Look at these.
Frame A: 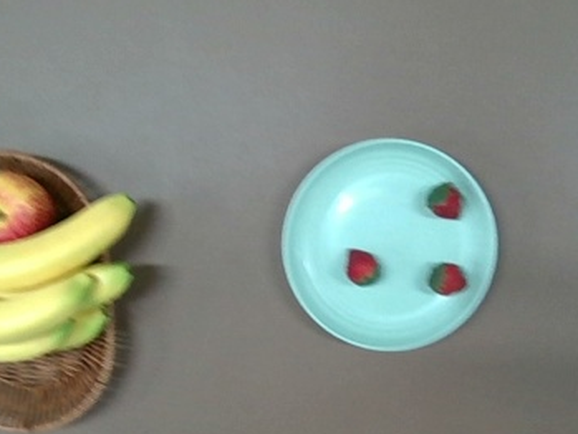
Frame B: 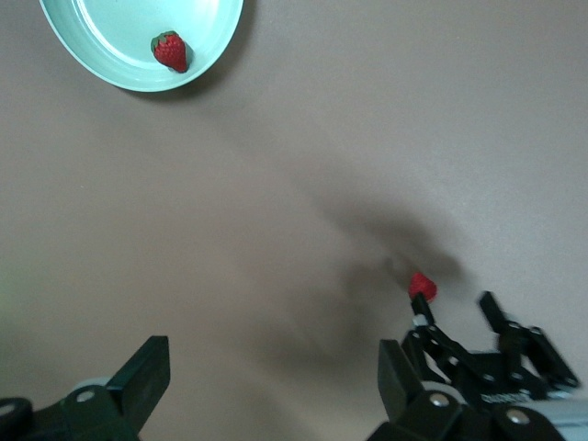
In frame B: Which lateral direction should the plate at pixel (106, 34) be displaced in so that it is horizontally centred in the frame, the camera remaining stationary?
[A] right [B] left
A
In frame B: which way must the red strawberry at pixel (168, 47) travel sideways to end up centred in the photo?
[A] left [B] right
B
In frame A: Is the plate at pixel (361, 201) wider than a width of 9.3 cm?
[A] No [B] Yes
B
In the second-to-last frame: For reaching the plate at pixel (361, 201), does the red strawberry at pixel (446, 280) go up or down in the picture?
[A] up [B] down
A
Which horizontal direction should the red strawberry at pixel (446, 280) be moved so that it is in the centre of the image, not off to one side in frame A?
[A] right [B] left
B
